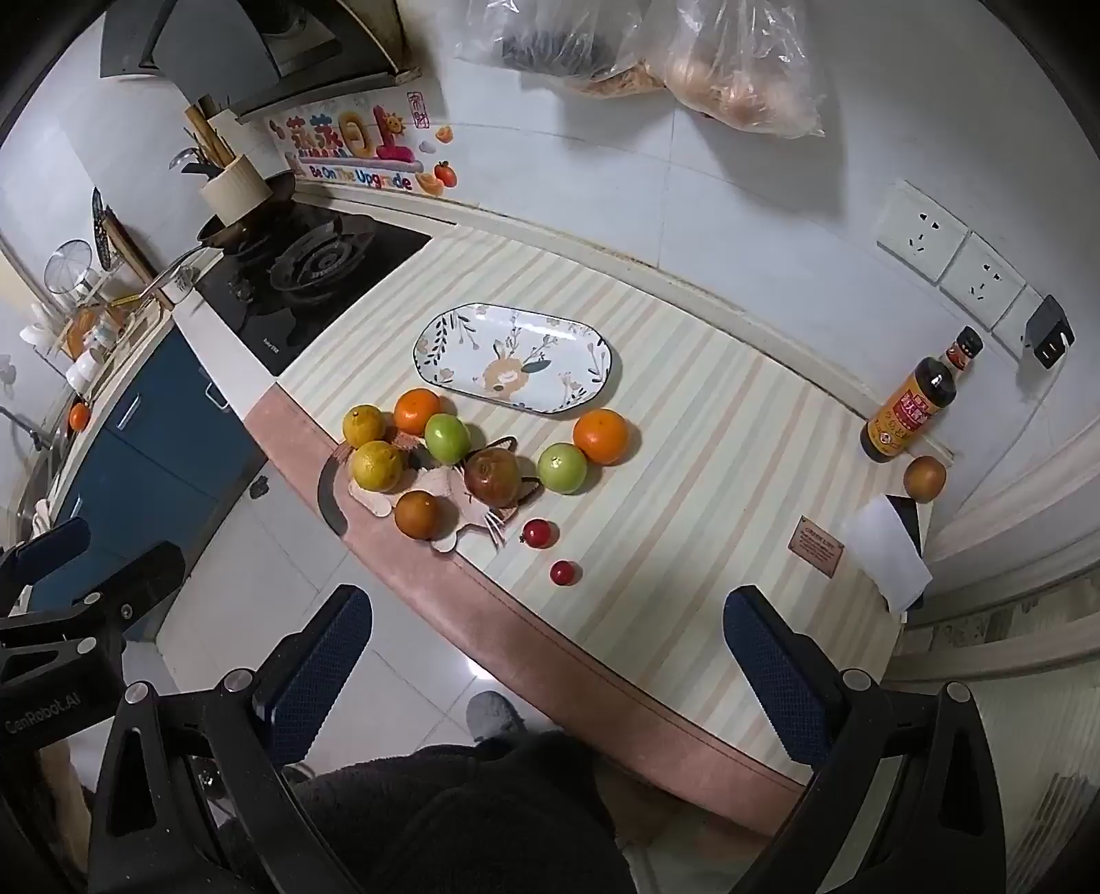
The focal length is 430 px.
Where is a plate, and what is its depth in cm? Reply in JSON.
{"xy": [517, 358], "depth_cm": 57.6}
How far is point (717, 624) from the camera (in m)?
0.416
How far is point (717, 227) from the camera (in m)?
0.458
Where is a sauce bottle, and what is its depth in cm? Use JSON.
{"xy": [899, 414], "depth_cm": 39.6}
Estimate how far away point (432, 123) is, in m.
0.549
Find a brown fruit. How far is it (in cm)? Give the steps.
Pixel: (418, 510)
Endpoints: (417, 490), (417, 539)
Apparent span = 539 - 490 = 49 px
True span: about 5.4 cm
Distance = focal length * true span / apparent span = 430 * 5.4 / 49 = 47.4 cm
